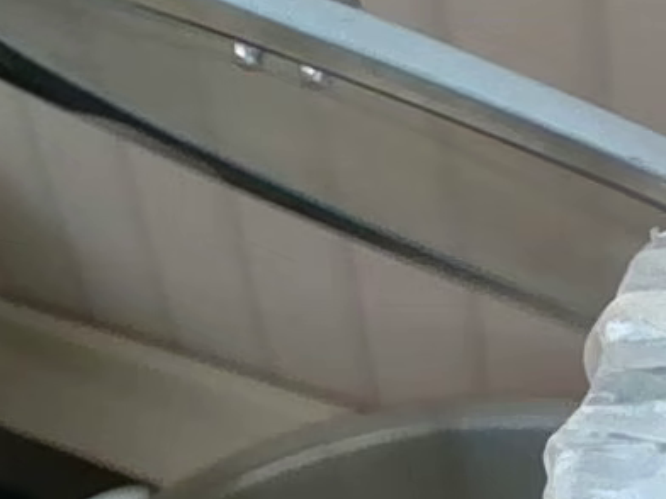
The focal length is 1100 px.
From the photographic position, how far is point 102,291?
28.84 inches

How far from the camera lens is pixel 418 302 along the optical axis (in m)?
0.551

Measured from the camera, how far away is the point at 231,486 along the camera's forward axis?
43.6 centimetres

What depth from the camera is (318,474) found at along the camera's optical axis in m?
0.444

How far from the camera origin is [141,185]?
65.0 cm

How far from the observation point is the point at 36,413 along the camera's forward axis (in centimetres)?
70.5

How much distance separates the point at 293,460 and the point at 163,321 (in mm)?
276

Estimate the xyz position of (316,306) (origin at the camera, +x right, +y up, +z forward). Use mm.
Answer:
(-7, -31, 605)

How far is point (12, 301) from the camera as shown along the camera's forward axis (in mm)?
807

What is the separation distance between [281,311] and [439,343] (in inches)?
4.25

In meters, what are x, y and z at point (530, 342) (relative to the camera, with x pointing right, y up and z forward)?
(0.092, -0.043, 0.512)

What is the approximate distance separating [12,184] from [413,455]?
14.82 inches

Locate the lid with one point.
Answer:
(388, 106)

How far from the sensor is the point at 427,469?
17.67 inches
